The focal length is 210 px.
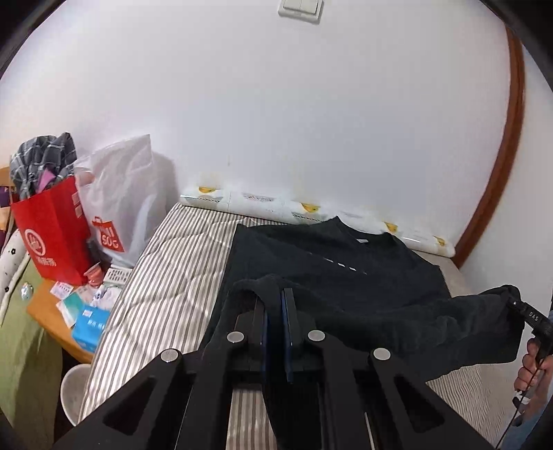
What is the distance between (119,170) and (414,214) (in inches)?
27.65

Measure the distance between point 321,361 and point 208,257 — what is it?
0.980 feet

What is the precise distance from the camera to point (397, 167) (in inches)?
16.22

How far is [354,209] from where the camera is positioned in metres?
0.483

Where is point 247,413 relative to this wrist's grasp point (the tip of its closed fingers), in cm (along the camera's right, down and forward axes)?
(-2.6, 14.7, 3.3)

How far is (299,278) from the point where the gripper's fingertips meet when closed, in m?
0.196

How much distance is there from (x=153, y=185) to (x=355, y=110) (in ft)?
1.509

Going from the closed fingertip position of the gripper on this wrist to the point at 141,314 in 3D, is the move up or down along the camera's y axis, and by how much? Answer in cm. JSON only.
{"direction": "down", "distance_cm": 6.5}

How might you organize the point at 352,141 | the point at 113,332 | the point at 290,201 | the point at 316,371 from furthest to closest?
the point at 290,201 → the point at 352,141 → the point at 113,332 → the point at 316,371

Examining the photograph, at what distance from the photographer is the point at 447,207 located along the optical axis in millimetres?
451

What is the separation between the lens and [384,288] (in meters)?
0.342

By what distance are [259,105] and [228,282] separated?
0.340 m

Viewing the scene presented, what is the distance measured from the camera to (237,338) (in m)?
0.074

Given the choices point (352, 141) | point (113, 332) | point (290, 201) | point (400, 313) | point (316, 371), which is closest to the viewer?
point (316, 371)

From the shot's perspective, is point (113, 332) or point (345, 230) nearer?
point (113, 332)

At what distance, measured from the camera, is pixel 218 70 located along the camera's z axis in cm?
31.4

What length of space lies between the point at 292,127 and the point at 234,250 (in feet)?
0.886

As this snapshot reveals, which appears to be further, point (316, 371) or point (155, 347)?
point (155, 347)

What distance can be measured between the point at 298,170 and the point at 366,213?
20.3 cm

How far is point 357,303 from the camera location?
1.006ft

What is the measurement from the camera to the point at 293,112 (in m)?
0.371

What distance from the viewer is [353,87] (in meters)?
0.327

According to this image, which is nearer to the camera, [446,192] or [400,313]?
[400,313]

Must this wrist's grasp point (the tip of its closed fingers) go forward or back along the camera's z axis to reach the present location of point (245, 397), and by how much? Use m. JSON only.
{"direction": "forward", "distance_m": 0.047}

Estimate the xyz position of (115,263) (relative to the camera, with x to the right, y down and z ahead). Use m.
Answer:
(-0.400, 0.063, 0.425)

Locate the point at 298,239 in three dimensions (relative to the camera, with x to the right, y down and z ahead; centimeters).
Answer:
(4.8, 0.2, 39.6)

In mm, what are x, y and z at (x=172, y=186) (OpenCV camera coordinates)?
(-242, -125, 459)
